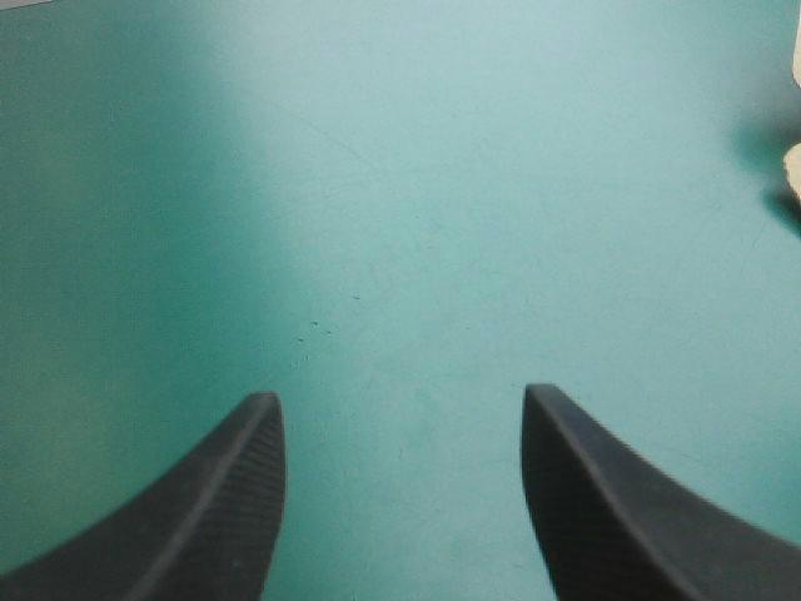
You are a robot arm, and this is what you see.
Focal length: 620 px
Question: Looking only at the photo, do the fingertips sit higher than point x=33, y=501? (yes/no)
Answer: Yes.

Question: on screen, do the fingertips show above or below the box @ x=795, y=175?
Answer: In the picture, the fingertips are below the box @ x=795, y=175.

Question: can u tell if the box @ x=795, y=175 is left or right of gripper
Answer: Right, that's it.

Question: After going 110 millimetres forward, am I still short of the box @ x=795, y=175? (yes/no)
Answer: Yes.

